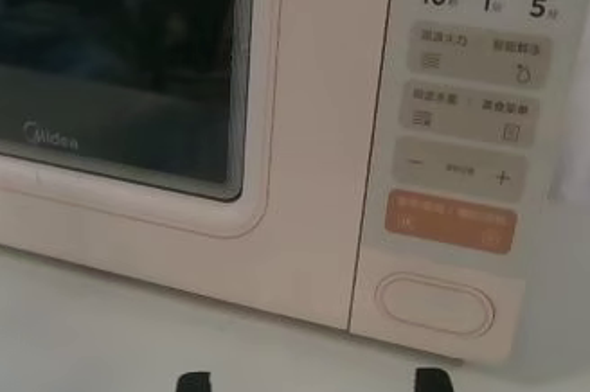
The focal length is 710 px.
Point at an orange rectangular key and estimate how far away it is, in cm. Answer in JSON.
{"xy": [450, 220], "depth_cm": 32.9}
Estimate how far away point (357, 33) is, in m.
0.31
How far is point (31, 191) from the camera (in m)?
0.40
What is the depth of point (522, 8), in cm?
28.8
